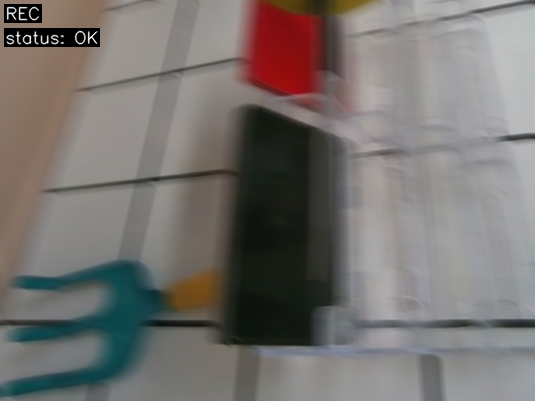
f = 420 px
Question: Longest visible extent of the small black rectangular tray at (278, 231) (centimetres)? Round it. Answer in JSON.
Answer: {"value_cm": 8}

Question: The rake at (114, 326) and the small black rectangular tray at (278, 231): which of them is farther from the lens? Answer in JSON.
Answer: {"value": "rake"}

